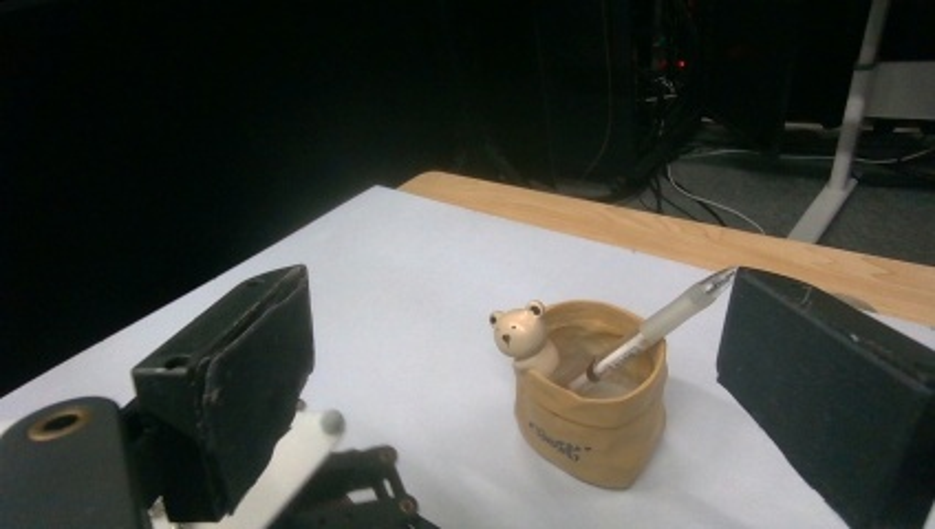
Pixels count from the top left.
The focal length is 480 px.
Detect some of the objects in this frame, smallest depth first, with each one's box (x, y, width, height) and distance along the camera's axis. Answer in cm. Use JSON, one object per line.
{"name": "white pen", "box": [569, 267, 168, 125], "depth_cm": 21.2}
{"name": "brown bear pen holder", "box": [492, 300, 176, 189], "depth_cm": 23.3}

